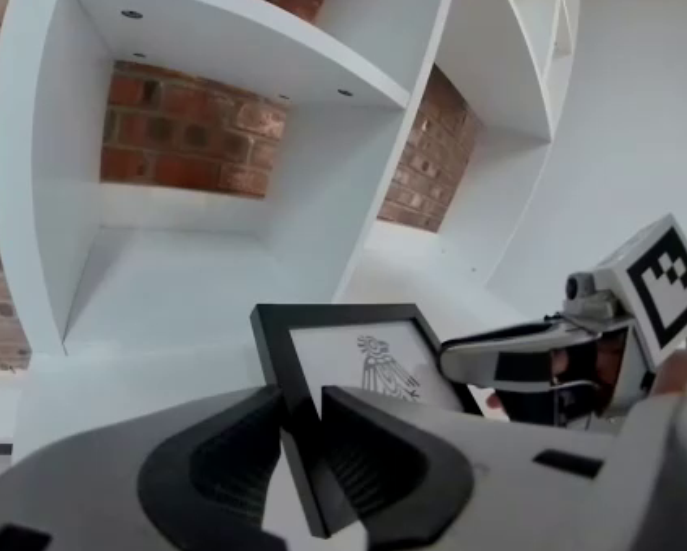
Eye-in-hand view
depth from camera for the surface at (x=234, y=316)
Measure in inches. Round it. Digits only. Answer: 9
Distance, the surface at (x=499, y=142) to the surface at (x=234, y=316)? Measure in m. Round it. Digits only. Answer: 0.93
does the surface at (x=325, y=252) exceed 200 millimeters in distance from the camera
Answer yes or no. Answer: yes
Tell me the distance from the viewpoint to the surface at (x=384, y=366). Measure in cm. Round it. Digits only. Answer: 15
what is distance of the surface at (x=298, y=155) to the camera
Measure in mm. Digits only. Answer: 316
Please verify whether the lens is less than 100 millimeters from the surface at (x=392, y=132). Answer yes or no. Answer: no
